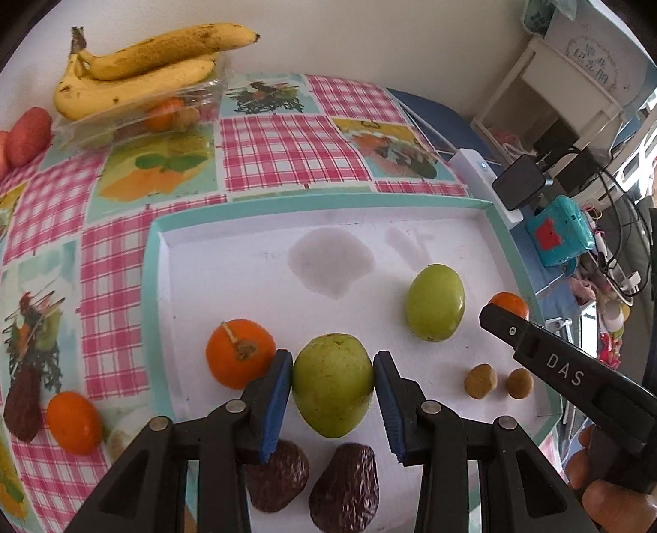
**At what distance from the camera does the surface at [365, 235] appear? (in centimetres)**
19.2 centimetres

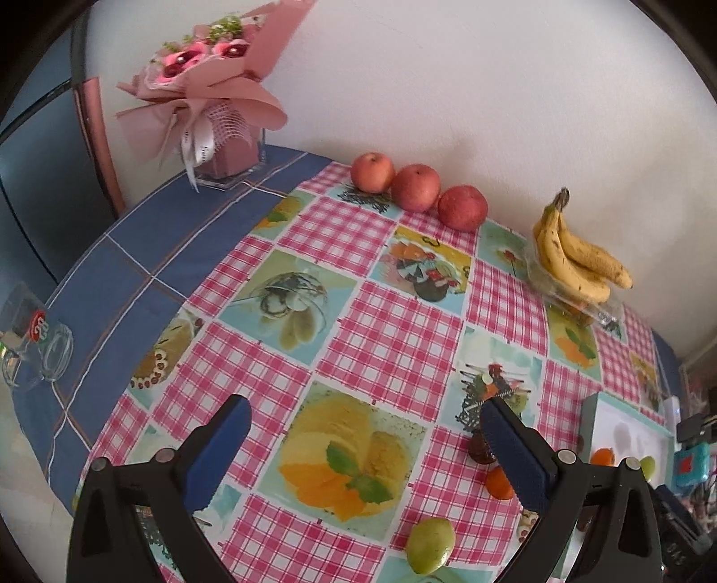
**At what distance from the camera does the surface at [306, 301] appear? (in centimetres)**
28.4 centimetres

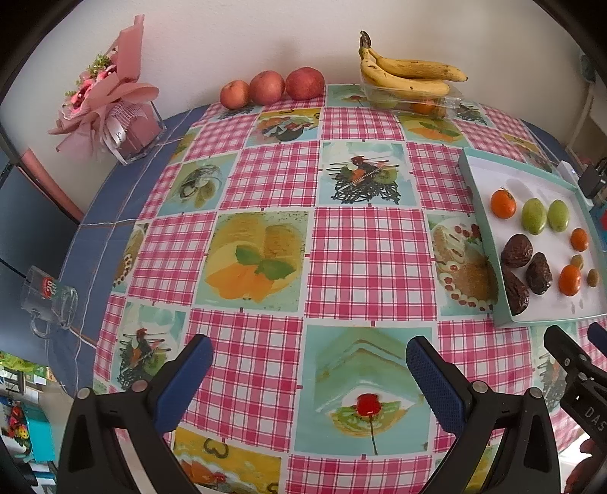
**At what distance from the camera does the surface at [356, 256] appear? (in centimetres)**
22.0 centimetres

